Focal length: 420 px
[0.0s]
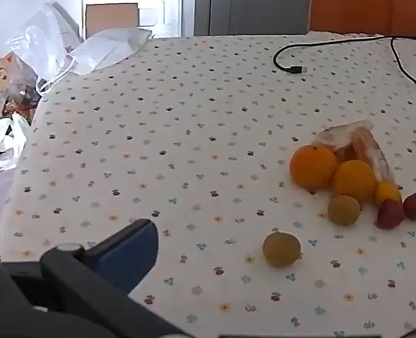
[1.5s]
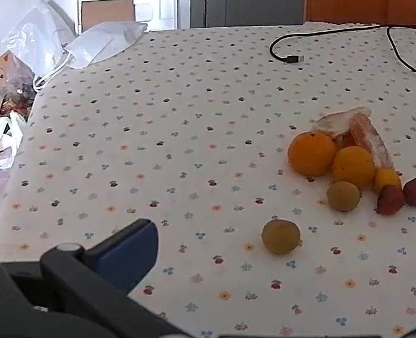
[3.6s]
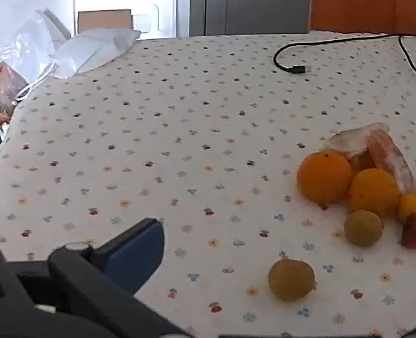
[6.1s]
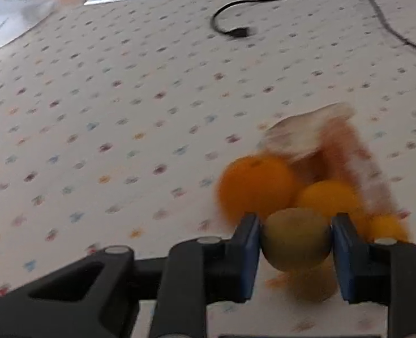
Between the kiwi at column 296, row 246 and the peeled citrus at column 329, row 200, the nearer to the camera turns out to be the kiwi.
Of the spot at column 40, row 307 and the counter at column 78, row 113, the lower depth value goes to the spot at column 40, row 307.
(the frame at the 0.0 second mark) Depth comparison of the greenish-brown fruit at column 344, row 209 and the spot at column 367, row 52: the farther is the spot at column 367, row 52.
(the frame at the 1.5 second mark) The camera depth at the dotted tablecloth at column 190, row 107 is 0.474 m.
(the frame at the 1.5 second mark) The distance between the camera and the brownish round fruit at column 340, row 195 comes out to 0.331 m.
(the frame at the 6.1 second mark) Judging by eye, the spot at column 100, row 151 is 0.281 m from the camera.
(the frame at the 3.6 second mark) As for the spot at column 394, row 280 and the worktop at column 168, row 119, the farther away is the worktop at column 168, row 119.
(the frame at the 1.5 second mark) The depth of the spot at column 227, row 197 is 0.358 m.
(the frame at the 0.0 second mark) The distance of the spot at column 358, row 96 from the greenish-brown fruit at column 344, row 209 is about 0.246 m.
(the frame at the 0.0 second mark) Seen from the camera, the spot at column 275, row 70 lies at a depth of 0.585 m.
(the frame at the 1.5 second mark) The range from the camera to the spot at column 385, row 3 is 0.899 m.
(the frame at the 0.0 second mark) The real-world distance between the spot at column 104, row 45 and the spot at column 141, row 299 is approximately 0.402 m.
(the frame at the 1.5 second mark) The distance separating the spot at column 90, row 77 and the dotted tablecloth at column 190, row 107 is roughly 0.160 m.
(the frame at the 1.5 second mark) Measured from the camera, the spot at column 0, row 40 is 1.788 m away.
